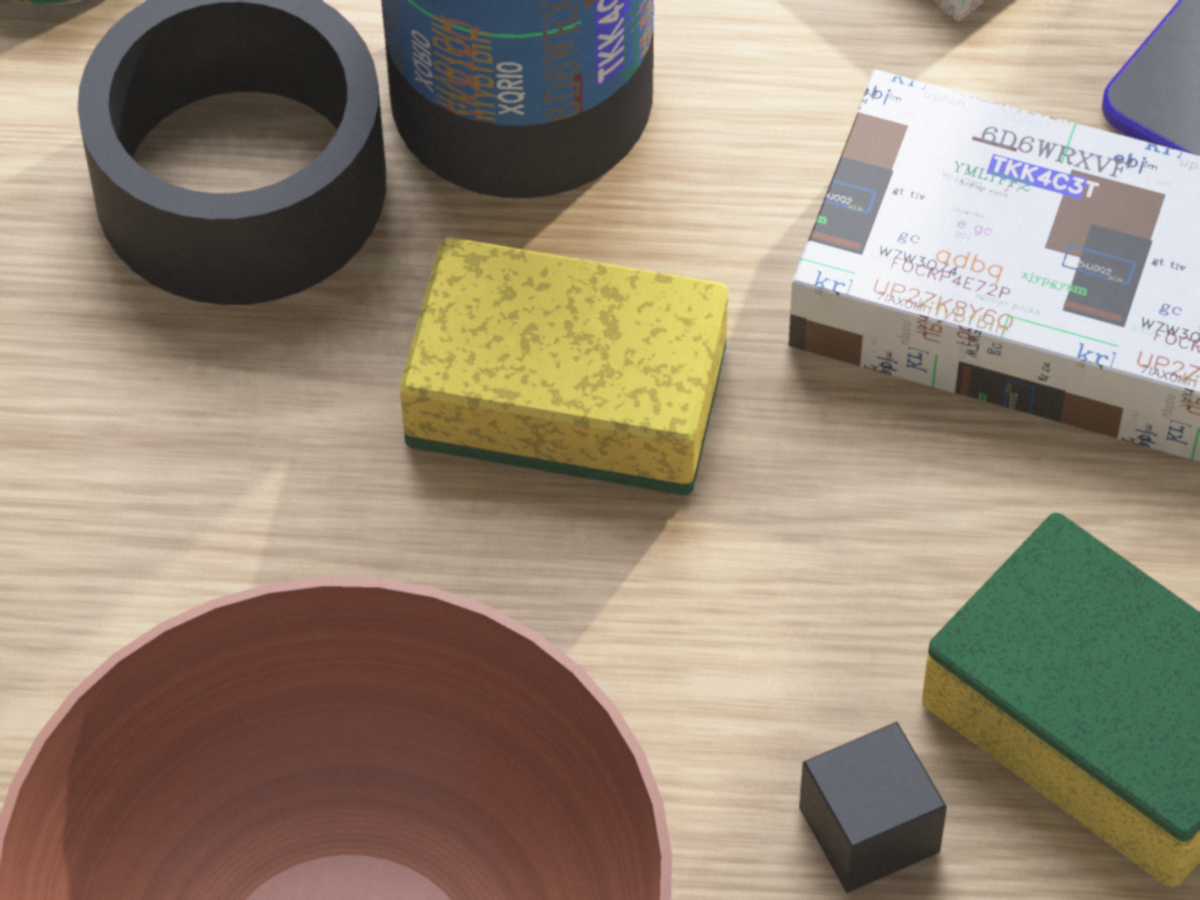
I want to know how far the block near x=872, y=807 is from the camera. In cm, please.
approximately 113.2 cm
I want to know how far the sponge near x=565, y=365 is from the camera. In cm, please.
approximately 121.0 cm
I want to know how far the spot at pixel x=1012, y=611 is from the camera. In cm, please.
approximately 115.9 cm
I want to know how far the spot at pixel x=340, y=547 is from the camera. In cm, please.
approximately 121.6 cm
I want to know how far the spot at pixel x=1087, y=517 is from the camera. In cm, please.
approximately 122.0 cm
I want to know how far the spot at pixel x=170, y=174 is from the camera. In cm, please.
approximately 129.2 cm
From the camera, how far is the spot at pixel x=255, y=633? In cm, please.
approximately 113.5 cm
